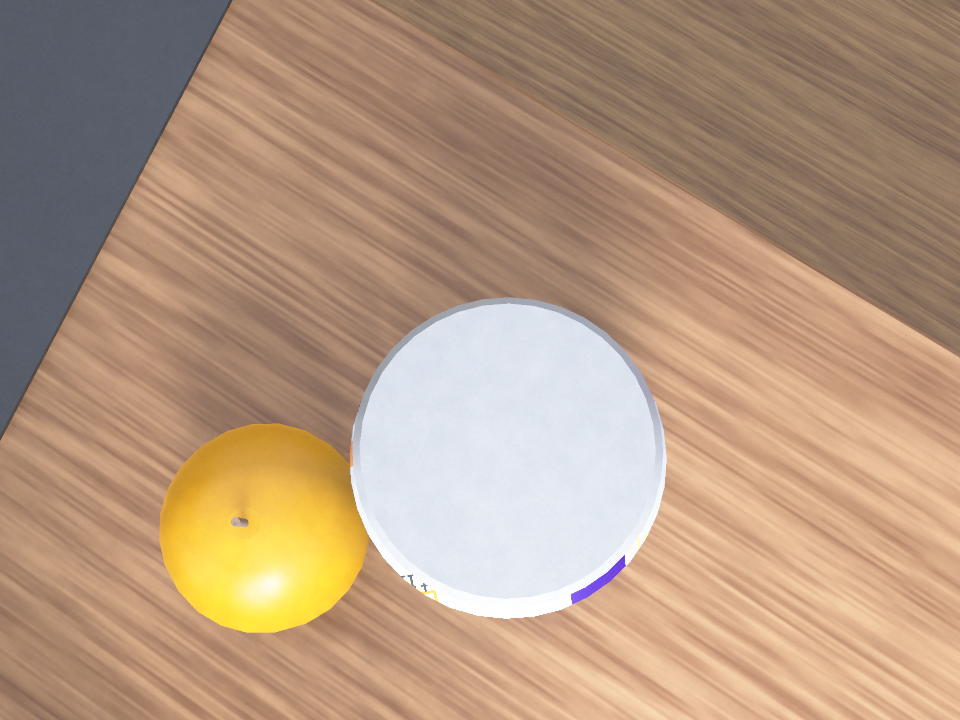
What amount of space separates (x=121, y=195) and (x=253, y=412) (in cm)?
8.9

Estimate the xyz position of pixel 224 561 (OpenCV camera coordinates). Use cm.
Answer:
(-7.1, 5.6, 31.4)

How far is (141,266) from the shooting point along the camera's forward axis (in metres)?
0.39

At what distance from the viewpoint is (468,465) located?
262mm

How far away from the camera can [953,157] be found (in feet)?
3.73

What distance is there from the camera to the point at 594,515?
259mm

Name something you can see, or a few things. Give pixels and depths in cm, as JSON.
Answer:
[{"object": "jar", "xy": [508, 458], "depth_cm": 26.2}]

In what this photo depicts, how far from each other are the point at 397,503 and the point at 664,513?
13.4 cm

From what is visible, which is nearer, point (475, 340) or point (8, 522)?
point (475, 340)

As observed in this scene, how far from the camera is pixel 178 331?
0.38 metres

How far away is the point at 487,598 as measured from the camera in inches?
10.12

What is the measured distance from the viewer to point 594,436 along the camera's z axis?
0.26 m

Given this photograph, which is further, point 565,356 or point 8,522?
point 8,522

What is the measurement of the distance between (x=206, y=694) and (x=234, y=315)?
0.12m

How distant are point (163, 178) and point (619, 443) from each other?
21.0 centimetres

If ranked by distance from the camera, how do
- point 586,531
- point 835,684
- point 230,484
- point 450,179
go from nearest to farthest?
1. point 586,531
2. point 230,484
3. point 835,684
4. point 450,179

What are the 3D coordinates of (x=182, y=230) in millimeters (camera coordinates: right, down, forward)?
(-102, -44, 390)

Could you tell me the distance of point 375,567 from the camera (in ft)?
1.21
